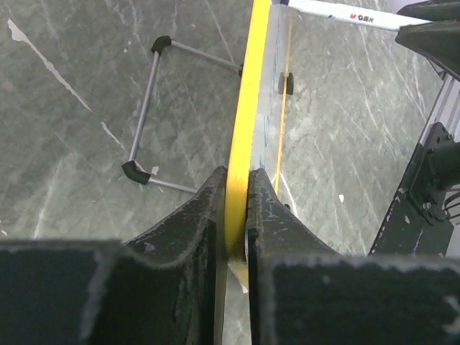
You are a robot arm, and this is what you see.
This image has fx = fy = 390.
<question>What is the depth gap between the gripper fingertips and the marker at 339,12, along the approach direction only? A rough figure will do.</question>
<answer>12 centimetres</answer>
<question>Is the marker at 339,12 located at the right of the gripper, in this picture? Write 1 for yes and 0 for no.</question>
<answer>1</answer>
